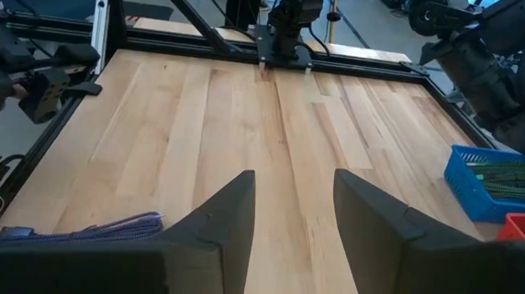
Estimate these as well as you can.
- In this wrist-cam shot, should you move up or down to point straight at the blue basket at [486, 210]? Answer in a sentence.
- Go down to aim at the blue basket.
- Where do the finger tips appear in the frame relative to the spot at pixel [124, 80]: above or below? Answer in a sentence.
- The finger tips appear below the spot at pixel [124, 80] in the frame.
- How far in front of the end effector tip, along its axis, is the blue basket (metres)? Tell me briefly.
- 0.241 m from the fingertips.
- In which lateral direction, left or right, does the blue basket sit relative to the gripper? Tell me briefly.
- Right, I think.
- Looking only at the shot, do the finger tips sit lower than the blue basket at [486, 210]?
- No.
